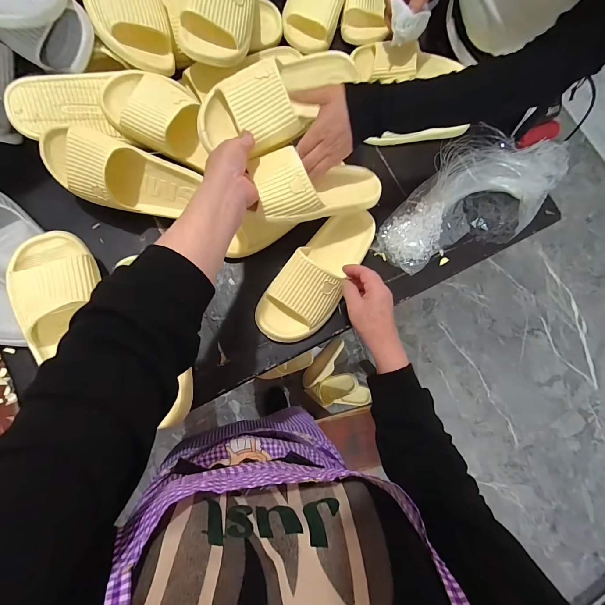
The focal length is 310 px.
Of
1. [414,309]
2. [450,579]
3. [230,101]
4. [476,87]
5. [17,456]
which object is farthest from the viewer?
[414,309]

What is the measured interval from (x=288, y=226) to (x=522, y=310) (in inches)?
59.75

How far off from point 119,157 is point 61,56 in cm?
21.4

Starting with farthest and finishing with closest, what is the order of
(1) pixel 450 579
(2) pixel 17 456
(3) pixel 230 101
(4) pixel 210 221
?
1. (3) pixel 230 101
2. (4) pixel 210 221
3. (1) pixel 450 579
4. (2) pixel 17 456

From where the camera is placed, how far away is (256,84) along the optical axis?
397mm

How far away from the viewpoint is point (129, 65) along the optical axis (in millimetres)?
480

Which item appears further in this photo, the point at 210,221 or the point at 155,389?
the point at 210,221

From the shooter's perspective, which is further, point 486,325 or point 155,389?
point 486,325

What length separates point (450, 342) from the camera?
1482 mm

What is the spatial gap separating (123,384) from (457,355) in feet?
5.055

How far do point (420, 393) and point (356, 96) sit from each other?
502 millimetres

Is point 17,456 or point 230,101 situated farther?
point 230,101

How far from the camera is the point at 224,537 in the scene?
19.8cm

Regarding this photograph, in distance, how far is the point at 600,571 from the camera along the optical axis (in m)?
1.404

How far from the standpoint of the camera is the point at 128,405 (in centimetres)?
21.9

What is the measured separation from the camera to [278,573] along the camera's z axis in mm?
184

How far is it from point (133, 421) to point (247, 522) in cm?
10.8

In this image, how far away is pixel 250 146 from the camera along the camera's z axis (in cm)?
40.2

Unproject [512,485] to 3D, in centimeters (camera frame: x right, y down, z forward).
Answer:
(96.7, 84.2, 142.8)

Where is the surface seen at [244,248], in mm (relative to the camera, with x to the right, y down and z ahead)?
(-95, -89, 511)

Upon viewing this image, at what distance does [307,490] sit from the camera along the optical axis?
0.262 meters

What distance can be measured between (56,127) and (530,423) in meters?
1.961

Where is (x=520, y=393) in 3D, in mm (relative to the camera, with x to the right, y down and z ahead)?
(1044, 435, 1482)
